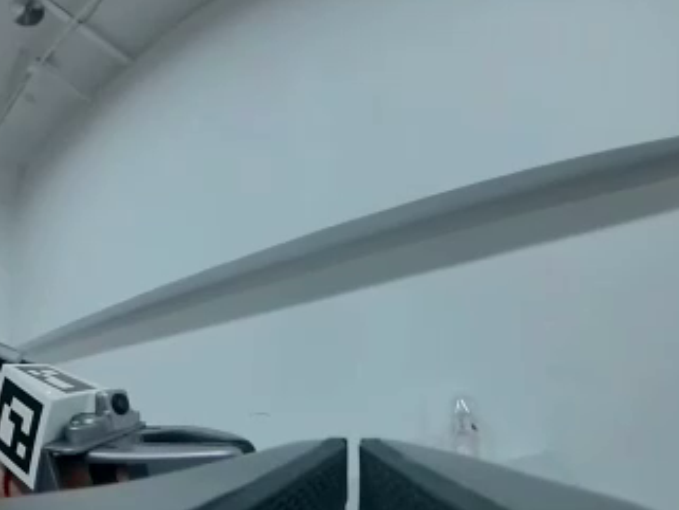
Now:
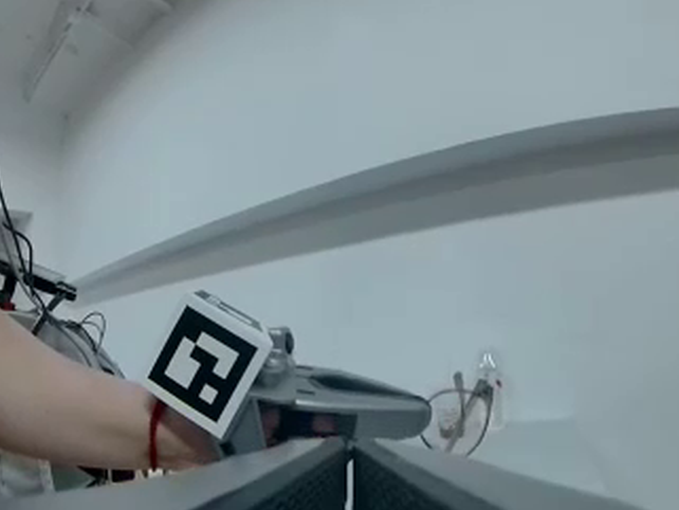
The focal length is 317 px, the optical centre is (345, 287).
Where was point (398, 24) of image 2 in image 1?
[352, 83]
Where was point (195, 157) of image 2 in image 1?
[154, 215]
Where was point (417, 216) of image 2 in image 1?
[379, 269]
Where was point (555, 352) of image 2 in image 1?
[525, 389]
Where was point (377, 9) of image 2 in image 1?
[332, 69]
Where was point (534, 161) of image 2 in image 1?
[487, 209]
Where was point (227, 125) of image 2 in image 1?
[186, 183]
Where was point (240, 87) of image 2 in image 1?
[198, 145]
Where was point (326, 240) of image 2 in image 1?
[290, 296]
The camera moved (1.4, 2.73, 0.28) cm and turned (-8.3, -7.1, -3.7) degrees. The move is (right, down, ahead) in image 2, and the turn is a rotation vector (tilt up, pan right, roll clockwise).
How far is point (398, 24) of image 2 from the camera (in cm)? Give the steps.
In image 1: (352, 83)
Lens distortion: too large to triangulate
Estimated depth ≈ 77.3 cm
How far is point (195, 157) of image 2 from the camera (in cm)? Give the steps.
In image 1: (154, 215)
Lens distortion: too large to triangulate
Estimated depth ≈ 115.6 cm
